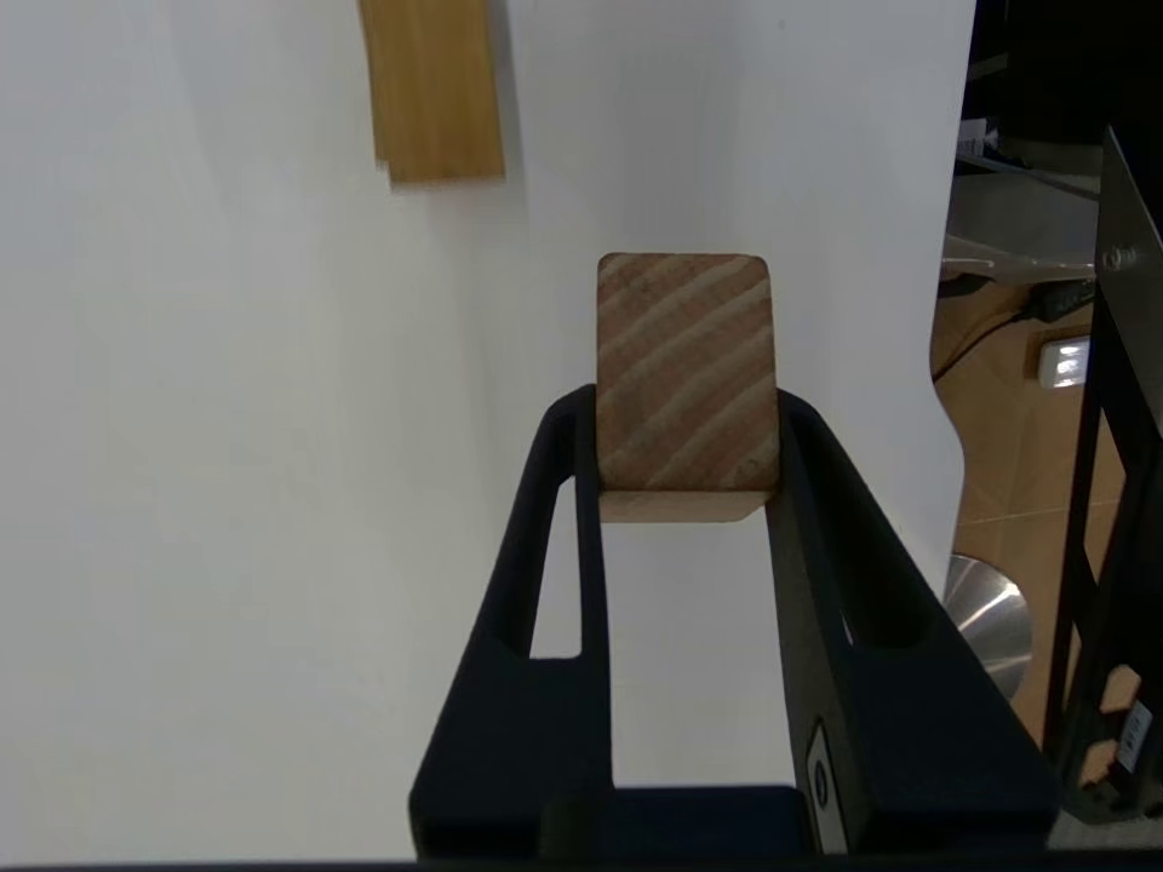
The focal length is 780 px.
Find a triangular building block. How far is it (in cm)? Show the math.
Pixel: (686, 374)
Endpoints: (596, 388), (777, 388)
Size in pixels = 777 - 596 = 181 px
Actual size ≈ 2.4 cm
Depth = focal length * actual size / size in pixels = 780 * 2.4 / 181 = 10.3 cm
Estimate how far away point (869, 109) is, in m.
0.252
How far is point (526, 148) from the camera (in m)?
0.240
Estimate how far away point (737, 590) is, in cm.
33.6
